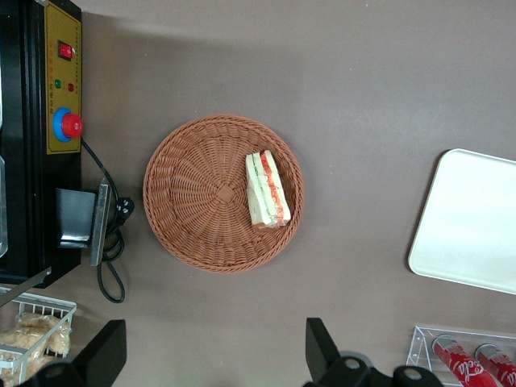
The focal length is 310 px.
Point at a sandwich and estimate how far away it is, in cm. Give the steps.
Location: (266, 189)
Edge pixels: (247, 195), (282, 186)
Size in the image = sqrt((282 - 247)**2 + (195 - 186)**2) = 36 px
Physical size ~ 6.3 cm
Distance from the camera = focal length * physical size / size in the image = 310 * 6.3 / 36 = 54.2 cm
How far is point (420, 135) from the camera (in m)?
0.60
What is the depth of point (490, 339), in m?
0.68
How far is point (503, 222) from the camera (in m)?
0.63
